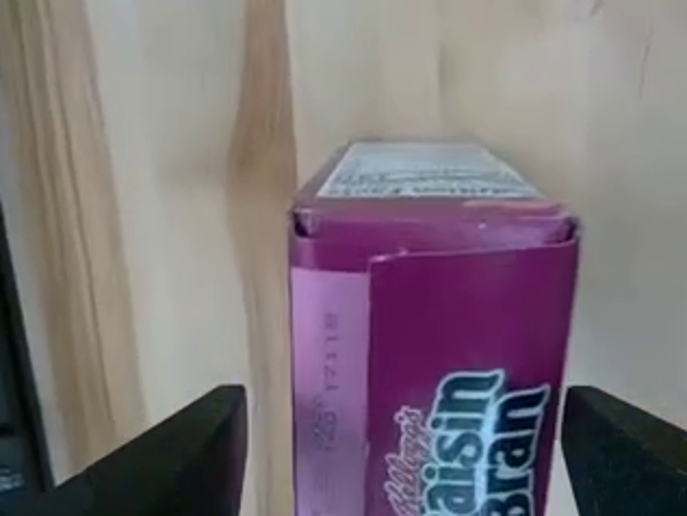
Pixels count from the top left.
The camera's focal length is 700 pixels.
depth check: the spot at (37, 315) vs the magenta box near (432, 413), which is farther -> The spot at (37, 315), by depth.
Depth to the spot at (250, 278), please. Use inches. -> Roughly 8.9 inches.
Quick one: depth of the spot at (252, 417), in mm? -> It's 237 millimeters away.
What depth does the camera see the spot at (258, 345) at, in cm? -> That's 23.1 centimeters.
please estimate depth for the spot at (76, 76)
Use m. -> The depth is 0.215 meters.
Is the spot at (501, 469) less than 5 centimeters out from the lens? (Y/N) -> N
